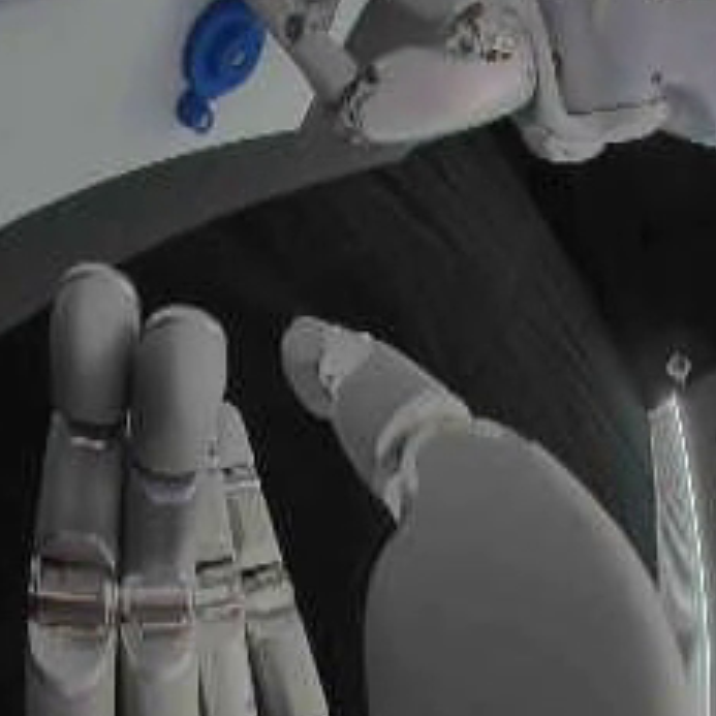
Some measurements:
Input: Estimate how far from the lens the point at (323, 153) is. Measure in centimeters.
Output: 53.1 cm.
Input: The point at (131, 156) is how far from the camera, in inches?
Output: Roughly 10.0 in from the viewpoint.
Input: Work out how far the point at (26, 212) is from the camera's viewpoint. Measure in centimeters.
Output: Around 19.8 cm.
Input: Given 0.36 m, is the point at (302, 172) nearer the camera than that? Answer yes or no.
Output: no
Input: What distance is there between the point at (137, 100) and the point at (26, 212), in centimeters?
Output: About 8.4 cm, straight-line.
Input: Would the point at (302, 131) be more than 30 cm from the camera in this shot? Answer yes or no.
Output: yes
